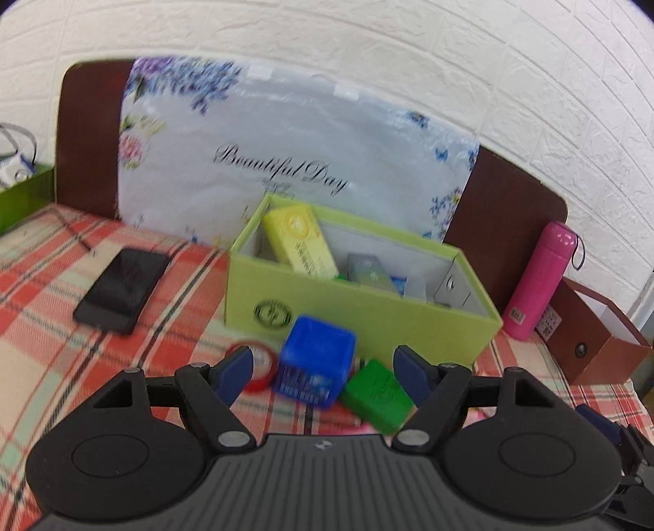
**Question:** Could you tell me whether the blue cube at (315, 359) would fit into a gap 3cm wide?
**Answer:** No

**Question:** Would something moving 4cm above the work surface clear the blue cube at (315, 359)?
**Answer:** No

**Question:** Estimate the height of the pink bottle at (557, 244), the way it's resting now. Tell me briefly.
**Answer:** I'd say 18cm.

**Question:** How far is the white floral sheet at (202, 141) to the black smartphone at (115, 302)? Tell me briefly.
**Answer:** Roughly 22cm in a straight line.

